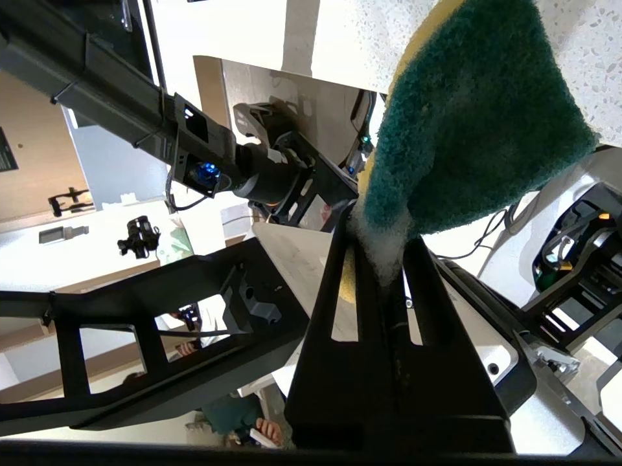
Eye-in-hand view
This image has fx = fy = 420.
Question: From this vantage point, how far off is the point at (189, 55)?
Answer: Maybe 110.7 centimeters.

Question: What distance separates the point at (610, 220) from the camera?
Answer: Depth: 84.6 centimeters.

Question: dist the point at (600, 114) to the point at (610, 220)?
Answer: Straight line: 76.0 centimeters.

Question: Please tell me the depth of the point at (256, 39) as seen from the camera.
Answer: Looks like 66.6 centimeters.

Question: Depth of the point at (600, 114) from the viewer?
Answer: That's 24.2 centimeters.

